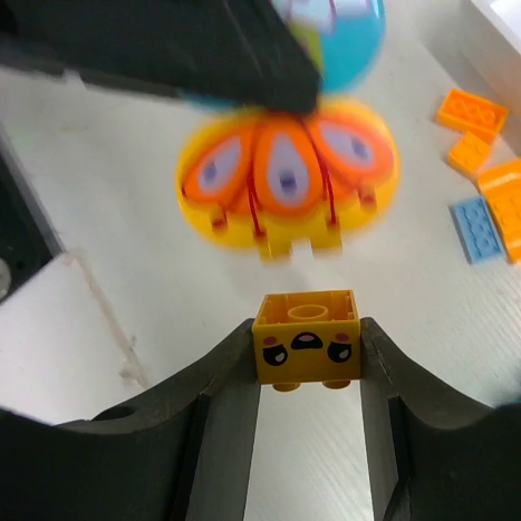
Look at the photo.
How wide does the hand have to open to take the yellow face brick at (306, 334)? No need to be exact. 3 centimeters
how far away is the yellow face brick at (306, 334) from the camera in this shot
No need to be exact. 13 centimeters
